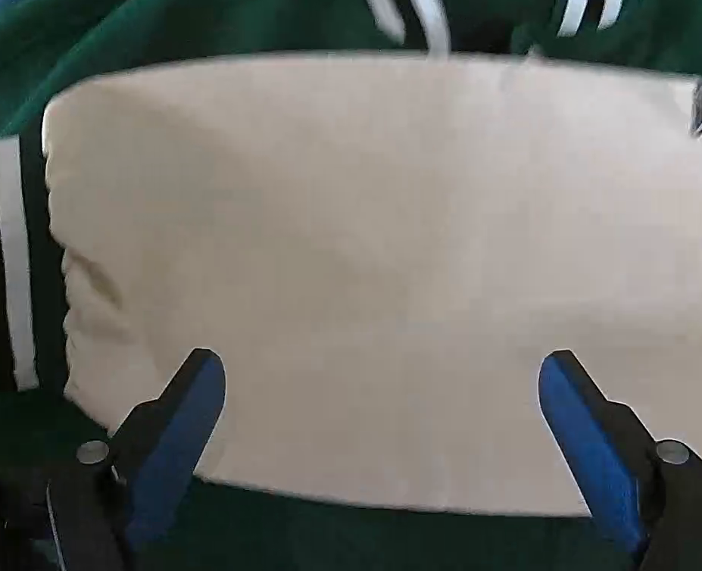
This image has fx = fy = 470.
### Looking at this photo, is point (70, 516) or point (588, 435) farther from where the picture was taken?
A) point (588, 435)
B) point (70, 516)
A

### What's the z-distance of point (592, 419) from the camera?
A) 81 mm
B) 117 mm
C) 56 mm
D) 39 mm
A

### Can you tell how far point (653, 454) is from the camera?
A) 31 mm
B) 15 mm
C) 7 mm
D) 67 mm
D

